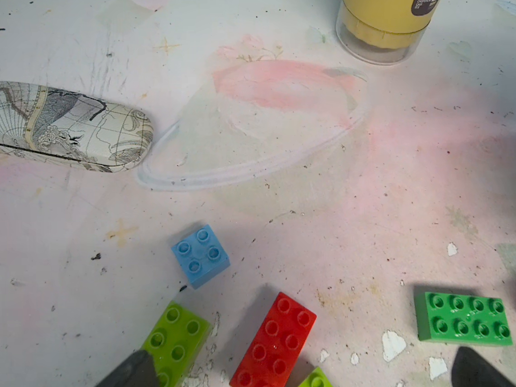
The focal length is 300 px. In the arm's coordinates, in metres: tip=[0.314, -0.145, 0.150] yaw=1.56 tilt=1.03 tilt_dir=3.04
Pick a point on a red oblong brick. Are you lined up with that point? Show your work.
Red oblong brick: pixel (274, 351)
Spot straight below the gripper: (276, 366)
Offset right in the picture ≈ -0.001 m
Offset up in the picture ≈ 0.008 m
Picture right, in the arm's axes = (cos(yaw), sin(yaw)) = (cos(1.56), sin(1.56)) = (0.011, 1.000)
Picture up, in the arm's axes = (-sin(yaw), cos(yaw)) = (-1.000, 0.011)
Move = offset right × picture right + offset up × picture up = -0.001 × (0.011, 1.000) + 0.008 × (-1.000, 0.011) = (-0.008, -0.001) m
New position = tip + move = (0.314, -0.145) + (-0.008, -0.001) = (0.306, -0.146) m
Distance to move = √((-0.008)² + (-0.001)²) = 0.008 m
Lined up (within 0.02 m)? 0.008 < 0.02, so yes
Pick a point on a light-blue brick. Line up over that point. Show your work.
Light-blue brick: pixel (199, 255)
Spot straight below the gripper: (276, 366)
Offset right in the picture ≈ -0.061 m
Offset up in the picture ≈ 0.068 m
Picture right, in the arm's axes = (cos(yaw), sin(yaw)) = (cos(1.56), sin(1.56)) = (0.011, 1.000)
Picture up, in the arm's axes = (-sin(yaw), cos(yaw)) = (-1.000, 0.011)
Move = offset right × picture right + offset up × picture up = -0.061 × (0.011, 1.000) + 0.068 × (-1.000, 0.011) = (-0.069, -0.060) m
New position = tip + move = (0.314, -0.145) + (-0.069, -0.060) = (0.245, -0.205) m
Distance to move = √((-0.069)² + (-0.060)²) = 0.091 m
Already lined up (within 0.02 m)? 0.091 ≥ 0.02, so no
